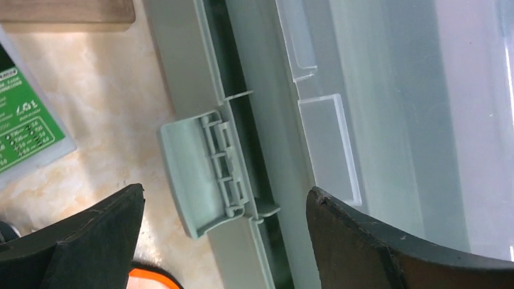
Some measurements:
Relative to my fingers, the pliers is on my left.
